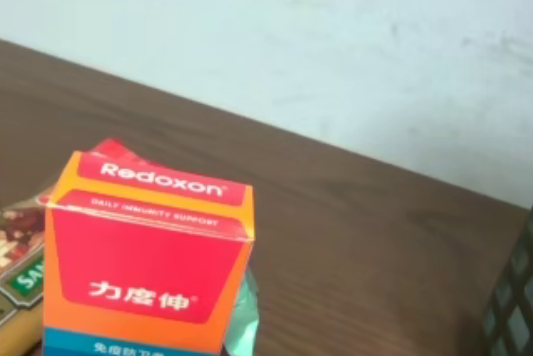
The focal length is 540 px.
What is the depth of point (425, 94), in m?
0.560
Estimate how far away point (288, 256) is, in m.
0.427
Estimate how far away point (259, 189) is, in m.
0.501
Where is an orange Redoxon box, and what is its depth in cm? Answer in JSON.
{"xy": [149, 231], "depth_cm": 17.6}
